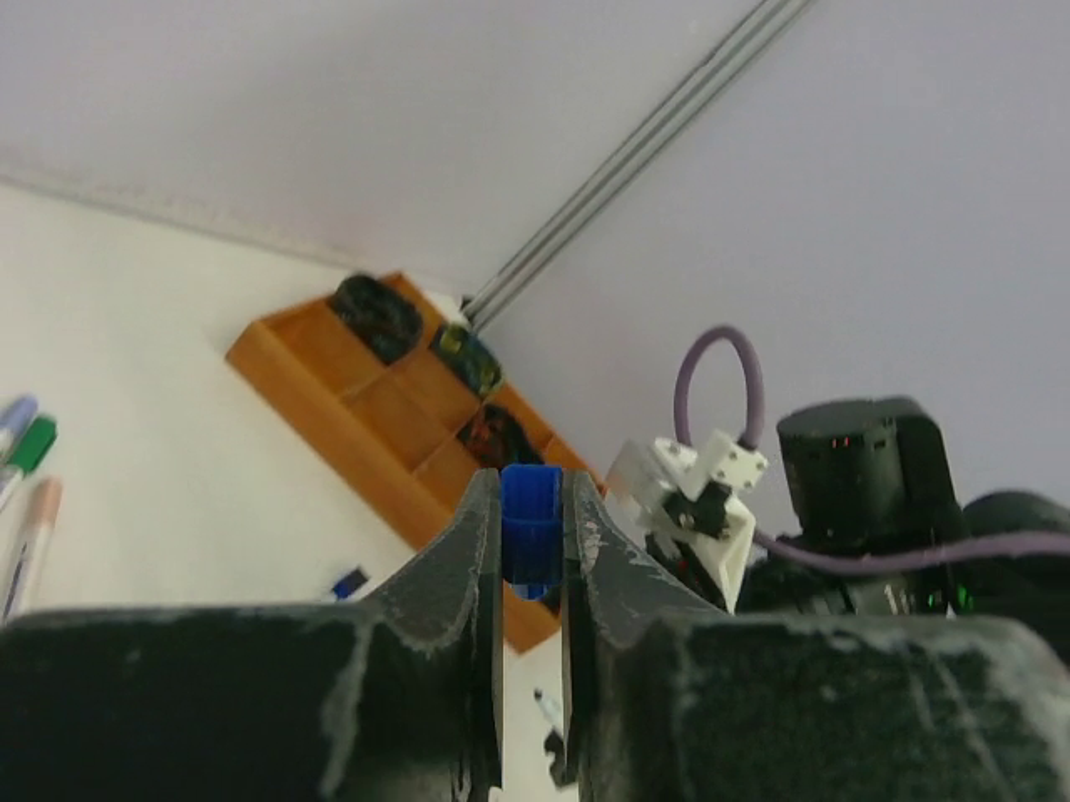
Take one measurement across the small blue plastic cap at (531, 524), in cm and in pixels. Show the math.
Real span ≈ 2.6 cm
Edges: (531, 465), (531, 598)
Span in the image = 598 - 465 = 133 px
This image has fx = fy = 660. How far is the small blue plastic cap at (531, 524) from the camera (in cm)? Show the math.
Depth = focal length × real span / span in the image = 660 × 2.6 / 133 = 12.9 cm
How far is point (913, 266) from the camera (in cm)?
68.1
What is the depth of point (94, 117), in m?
0.467
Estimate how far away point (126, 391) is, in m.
0.432
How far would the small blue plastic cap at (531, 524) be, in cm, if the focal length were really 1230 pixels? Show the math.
Depth = focal length × real span / span in the image = 1230 × 2.6 / 133 = 24.0 cm
